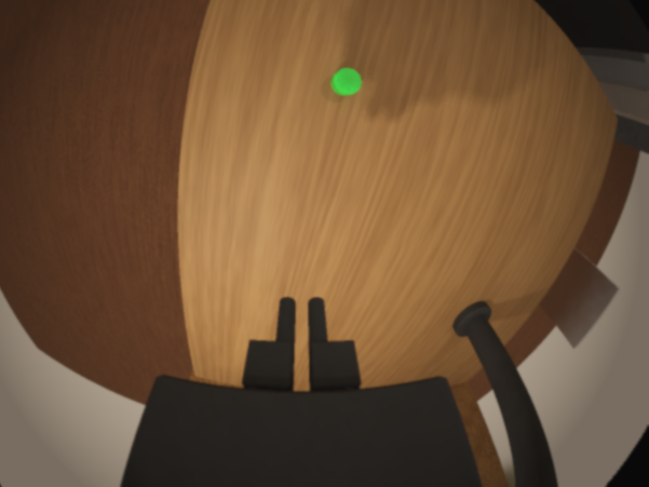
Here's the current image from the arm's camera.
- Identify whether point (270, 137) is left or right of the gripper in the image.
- left
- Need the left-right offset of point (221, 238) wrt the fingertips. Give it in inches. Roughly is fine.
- left 4 inches
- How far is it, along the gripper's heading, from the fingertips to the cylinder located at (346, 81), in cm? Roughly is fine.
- 15 centimeters
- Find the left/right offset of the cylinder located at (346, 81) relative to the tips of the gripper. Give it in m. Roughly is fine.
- right 0.04 meters
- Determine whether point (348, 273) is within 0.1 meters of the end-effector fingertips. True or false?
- false
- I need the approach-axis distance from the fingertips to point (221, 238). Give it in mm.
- 166 millimeters
